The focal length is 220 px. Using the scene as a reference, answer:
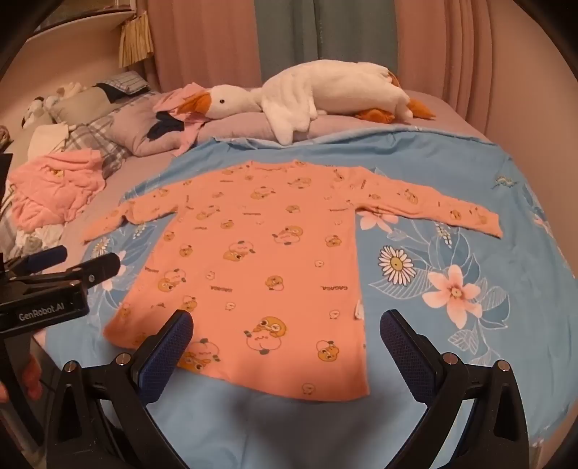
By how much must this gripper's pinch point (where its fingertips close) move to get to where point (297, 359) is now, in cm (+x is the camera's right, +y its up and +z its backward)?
(0.9, -8.4, -9.1)

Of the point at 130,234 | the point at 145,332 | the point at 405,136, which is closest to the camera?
the point at 145,332

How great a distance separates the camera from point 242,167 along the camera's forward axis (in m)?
0.522

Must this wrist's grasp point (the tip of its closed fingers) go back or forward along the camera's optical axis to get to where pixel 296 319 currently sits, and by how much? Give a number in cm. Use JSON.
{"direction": "forward", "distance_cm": 12.4}

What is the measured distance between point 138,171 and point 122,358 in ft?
2.672

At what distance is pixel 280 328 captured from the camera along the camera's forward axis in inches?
9.74

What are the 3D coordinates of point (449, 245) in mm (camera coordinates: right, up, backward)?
(273, 4, -305)

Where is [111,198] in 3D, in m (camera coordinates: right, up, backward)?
(-0.564, 0.158, -0.537)

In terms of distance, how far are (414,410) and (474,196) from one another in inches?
19.42

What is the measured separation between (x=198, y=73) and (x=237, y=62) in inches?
11.43

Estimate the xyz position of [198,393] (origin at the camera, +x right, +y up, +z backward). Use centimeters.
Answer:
(-9.9, -16.1, -19.4)

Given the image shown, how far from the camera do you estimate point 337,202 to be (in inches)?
15.84

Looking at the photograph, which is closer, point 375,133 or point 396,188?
point 396,188

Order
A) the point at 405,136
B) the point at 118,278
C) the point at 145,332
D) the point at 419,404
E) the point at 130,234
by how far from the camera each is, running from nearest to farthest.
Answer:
the point at 419,404, the point at 145,332, the point at 118,278, the point at 130,234, the point at 405,136

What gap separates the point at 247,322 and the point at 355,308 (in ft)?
0.429

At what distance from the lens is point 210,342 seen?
0.780 feet

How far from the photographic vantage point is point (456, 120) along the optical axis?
64.1 cm

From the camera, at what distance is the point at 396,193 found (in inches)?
16.36

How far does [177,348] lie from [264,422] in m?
0.157

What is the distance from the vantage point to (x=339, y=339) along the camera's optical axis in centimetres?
23.1

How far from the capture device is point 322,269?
0.990 feet

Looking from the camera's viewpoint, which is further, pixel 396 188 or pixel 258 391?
pixel 396 188

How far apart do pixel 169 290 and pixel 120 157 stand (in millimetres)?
857

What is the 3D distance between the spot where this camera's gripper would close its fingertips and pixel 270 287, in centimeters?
16.1

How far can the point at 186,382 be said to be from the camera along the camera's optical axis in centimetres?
20.1

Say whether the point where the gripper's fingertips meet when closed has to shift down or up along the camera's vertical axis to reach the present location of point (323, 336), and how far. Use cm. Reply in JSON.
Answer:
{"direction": "down", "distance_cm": 6.3}

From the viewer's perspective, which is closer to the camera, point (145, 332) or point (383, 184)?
point (145, 332)
